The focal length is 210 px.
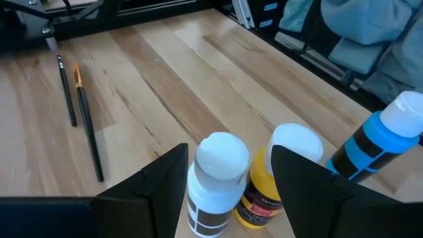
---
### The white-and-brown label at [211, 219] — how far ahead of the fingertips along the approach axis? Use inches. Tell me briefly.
Estimated 0.2 inches.

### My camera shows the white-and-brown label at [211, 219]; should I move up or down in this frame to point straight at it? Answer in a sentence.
Move down in the image.

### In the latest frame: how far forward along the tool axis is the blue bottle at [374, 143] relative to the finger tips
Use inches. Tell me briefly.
Something like 2.0 inches.

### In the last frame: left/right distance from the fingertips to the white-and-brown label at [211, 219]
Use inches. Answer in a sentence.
My estimate is 0.4 inches to the left.

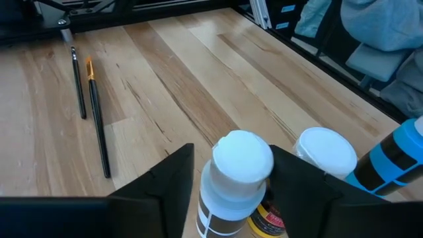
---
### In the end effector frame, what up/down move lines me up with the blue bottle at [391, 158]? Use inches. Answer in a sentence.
Shift 1.0 inches down to line up.

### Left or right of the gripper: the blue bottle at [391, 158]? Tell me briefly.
My answer: right.

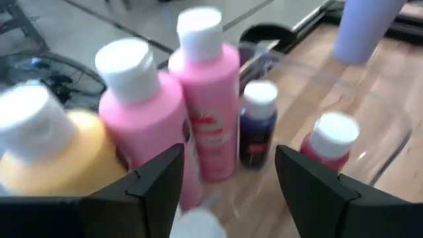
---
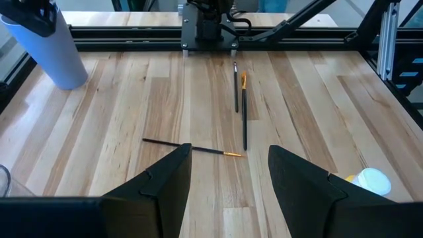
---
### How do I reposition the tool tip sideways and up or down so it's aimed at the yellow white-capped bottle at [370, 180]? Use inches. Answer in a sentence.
Shift it 5.6 inches to the right and 2.7 inches down.

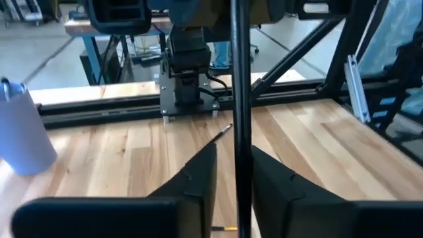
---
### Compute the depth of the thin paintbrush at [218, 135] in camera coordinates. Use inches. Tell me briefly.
Estimated at 16.6 inches.

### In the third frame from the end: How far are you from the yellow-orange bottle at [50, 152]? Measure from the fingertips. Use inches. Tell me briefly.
Around 3.2 inches to the yellow-orange bottle at [50, 152].

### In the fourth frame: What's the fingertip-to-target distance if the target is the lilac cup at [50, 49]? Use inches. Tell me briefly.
Around 14.8 inches, I'd say.

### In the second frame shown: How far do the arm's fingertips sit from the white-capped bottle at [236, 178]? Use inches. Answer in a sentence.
The white-capped bottle at [236, 178] is 1.0 inches away.

